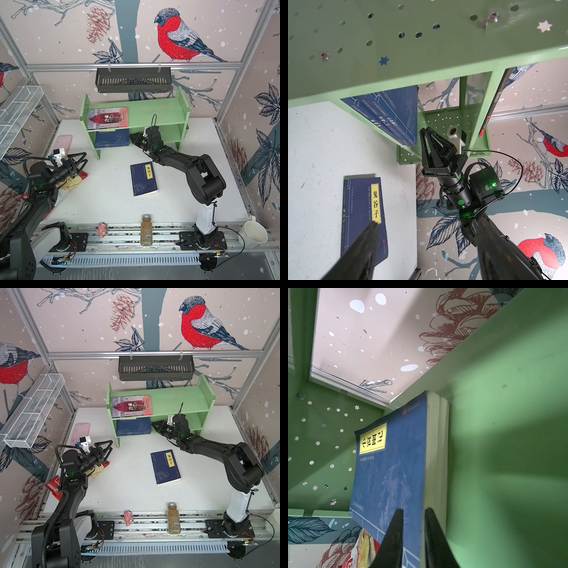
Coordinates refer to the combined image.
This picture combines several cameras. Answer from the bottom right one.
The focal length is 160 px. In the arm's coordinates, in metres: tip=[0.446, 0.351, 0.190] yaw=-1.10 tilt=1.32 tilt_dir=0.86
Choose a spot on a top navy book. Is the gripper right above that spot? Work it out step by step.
Top navy book: at (391, 470)
Going straight down, the gripper lands at: (464, 521)
Gap right in the picture ≈ -0.053 m
Gap up in the picture ≈ 0.046 m
Picture right, in the arm's axes = (cos(yaw), sin(yaw)) = (cos(-1.10), sin(-1.10)) = (0.454, -0.891)
Picture up, in the arm's axes = (-sin(yaw), cos(yaw)) = (0.891, 0.454)
Move = gap right × picture right + gap up × picture up = -0.053 × (0.454, -0.891) + 0.046 × (0.891, 0.454) = (0.017, 0.068) m
Goal = tip + move = (0.446, 0.351) + (0.017, 0.068) = (0.463, 0.419) m
Distance to move = √(0.017² + 0.068²) = 0.070 m
Lined up (within 0.02 m)? 0.070 ≥ 0.02, so no
